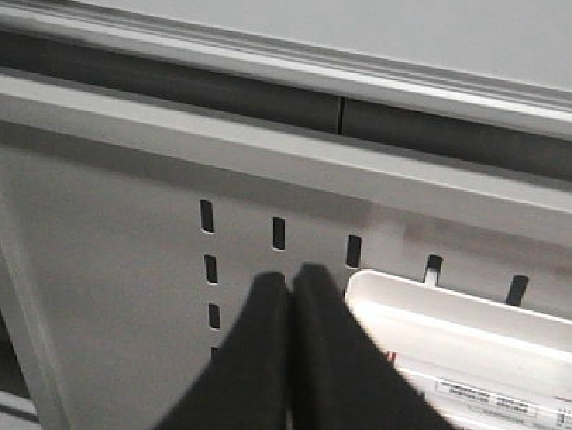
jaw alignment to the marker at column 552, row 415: right: 117mm, down: 157mm
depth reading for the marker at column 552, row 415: 312mm
